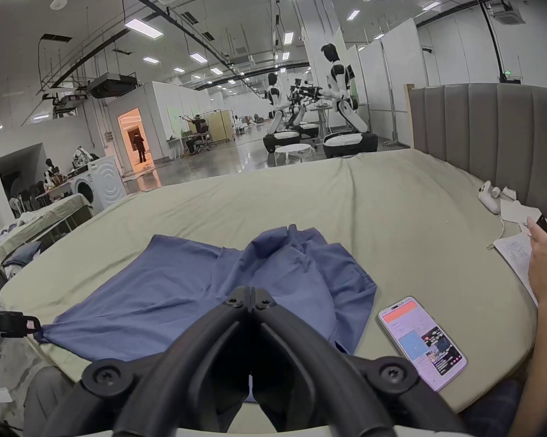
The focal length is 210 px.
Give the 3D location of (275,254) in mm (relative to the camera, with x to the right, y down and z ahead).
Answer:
(5, 70, 408)

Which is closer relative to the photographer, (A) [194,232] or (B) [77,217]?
(A) [194,232]

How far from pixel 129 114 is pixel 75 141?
236.7 centimetres

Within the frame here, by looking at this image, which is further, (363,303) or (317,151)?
(317,151)

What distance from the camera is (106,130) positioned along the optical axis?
5621 millimetres

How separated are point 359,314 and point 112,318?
16.78 inches

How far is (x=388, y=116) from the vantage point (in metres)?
2.948

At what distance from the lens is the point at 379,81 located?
2.808 meters

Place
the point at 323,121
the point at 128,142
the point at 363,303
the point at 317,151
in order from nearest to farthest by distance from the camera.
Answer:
the point at 363,303, the point at 317,151, the point at 323,121, the point at 128,142

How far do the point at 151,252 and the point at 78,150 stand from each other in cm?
291.0

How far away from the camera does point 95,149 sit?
5498 millimetres

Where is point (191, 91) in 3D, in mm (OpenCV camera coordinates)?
(-3119, -5010, 6710)

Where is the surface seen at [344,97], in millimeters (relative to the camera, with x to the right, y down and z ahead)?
(882, -1395, 2098)

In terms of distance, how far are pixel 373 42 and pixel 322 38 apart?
2.949 metres

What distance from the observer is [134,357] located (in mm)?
221

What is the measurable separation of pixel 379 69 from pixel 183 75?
24.460ft

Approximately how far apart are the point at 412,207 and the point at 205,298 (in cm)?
54.7

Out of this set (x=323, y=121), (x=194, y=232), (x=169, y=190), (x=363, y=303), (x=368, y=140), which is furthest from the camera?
(x=323, y=121)

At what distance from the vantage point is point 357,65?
10.921ft

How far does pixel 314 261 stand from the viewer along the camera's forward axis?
14.69 inches

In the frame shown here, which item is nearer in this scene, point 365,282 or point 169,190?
point 365,282

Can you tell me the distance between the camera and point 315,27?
4.201 m

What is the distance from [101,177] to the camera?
2.126 metres
